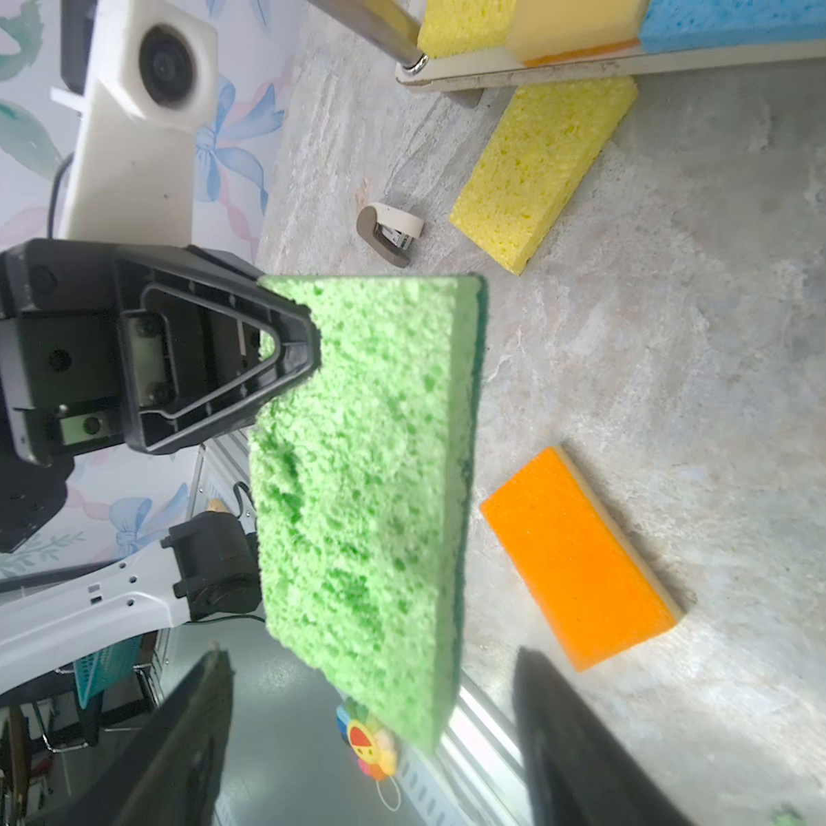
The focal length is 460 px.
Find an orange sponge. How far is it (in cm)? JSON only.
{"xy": [606, 604], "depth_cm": 27.8}
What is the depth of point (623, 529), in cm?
29.0
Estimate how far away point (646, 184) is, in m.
0.281
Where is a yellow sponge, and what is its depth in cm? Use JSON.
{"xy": [559, 118], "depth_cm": 30.3}
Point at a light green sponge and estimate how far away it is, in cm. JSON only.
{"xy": [362, 442], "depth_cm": 11.8}
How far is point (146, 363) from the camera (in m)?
0.155
